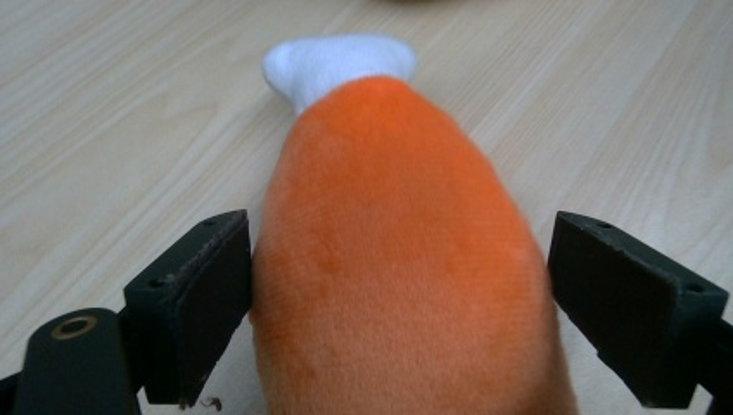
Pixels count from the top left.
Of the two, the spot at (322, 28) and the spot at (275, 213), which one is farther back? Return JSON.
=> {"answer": "spot at (322, 28)"}
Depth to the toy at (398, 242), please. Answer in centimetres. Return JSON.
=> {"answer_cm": 7.6}
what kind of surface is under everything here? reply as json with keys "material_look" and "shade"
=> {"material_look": "wood grain", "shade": "light"}
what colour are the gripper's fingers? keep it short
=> black
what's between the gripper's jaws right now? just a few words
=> a plush drumstick toy
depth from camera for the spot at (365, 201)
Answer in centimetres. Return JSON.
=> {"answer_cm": 8.1}
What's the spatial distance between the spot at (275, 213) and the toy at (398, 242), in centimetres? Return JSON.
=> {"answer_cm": 2.6}
